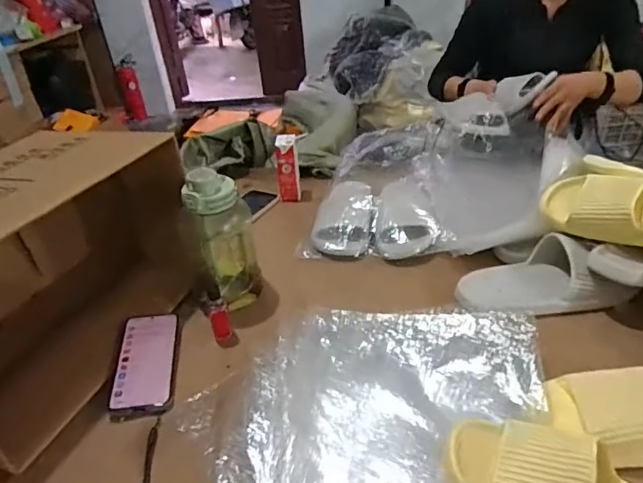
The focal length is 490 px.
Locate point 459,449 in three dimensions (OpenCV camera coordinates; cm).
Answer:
(14.1, 21.2, 49.6)

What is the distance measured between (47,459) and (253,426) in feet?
0.849

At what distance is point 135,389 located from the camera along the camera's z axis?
2.062 feet

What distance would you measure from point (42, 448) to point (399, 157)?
79.8cm

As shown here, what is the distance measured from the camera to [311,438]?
538mm

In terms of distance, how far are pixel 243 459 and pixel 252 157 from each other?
0.868 meters

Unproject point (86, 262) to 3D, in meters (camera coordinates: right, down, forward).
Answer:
(-0.412, 0.036, 0.850)

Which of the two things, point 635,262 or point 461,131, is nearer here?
point 635,262

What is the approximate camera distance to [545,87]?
3.570ft

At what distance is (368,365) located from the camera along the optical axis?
0.617 m

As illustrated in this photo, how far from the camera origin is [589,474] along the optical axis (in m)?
0.415

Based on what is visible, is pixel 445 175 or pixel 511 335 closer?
pixel 511 335

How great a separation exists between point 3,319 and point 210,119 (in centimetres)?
185.7

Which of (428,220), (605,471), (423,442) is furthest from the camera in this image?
(428,220)

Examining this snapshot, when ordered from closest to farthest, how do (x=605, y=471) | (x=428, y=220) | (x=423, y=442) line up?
(x=605, y=471)
(x=423, y=442)
(x=428, y=220)

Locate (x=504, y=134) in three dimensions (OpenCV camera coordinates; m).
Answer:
(0.411, -0.239, 1.089)

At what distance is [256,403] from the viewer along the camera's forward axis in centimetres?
57.5

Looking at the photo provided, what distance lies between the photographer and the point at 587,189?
0.746 metres

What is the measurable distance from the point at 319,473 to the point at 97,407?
0.323 meters

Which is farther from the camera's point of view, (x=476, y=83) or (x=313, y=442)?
(x=476, y=83)

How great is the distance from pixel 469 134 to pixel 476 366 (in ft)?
2.097

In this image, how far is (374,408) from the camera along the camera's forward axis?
567mm

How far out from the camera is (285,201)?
1055mm
